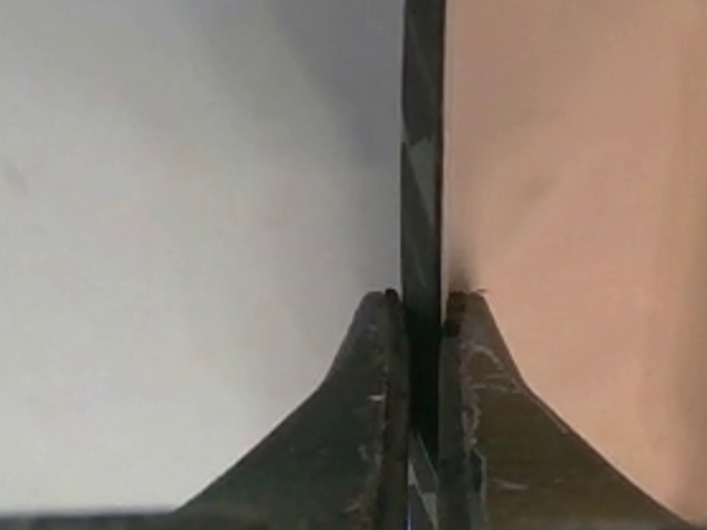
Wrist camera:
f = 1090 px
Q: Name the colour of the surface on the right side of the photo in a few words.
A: Peach or light orange-brown
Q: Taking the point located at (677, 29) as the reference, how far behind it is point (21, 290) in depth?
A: Around 5 cm, I think.
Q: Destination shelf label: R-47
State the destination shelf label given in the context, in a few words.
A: R-47
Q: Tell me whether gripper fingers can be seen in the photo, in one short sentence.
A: Yes, two gripper fingers are visible.
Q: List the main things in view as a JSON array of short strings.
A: ["two gripper fingers", "dark upright strip", "pale grey surface", "peach-coloured surface"]
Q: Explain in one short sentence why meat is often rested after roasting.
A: Resting lets the juices settle so the meat stays moist when it's cut.
